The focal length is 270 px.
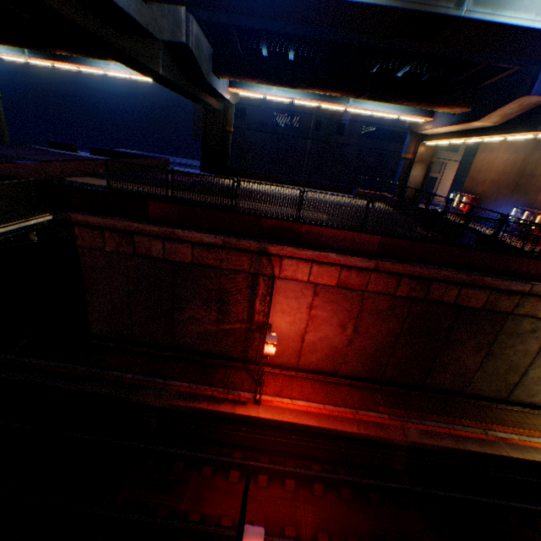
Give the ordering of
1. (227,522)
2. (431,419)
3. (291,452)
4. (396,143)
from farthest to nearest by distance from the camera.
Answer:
(396,143) → (431,419) → (291,452) → (227,522)

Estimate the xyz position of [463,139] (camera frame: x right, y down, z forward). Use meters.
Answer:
(14.89, -10.14, 20.86)

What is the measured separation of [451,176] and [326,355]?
39.6m

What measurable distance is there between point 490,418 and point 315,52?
22007mm

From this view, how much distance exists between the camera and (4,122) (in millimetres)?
30984

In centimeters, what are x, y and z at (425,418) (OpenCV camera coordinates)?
(668, 639, 1166)

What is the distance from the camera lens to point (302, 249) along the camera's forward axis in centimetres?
1045

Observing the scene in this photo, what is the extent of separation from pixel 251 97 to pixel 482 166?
94.3ft

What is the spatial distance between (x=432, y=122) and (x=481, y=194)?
27.3 feet

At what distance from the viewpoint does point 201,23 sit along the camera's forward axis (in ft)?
49.1

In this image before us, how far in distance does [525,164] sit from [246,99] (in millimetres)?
31924

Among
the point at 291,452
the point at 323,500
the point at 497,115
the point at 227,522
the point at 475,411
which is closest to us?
the point at 227,522

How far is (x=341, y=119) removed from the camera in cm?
3828

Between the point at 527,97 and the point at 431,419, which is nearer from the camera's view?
the point at 431,419

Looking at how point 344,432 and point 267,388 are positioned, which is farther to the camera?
point 267,388

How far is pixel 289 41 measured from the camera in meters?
16.0

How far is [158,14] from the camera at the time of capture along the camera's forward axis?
10.9 metres

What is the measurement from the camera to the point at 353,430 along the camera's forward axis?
10.7 m

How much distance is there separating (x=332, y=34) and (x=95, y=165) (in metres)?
17.3

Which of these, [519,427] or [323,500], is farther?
[519,427]

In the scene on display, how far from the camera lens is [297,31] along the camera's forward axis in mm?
14469

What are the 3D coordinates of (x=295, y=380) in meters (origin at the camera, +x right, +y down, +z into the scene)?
(1.17, 5.16, 12.65)

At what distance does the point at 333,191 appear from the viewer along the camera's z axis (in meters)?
30.8
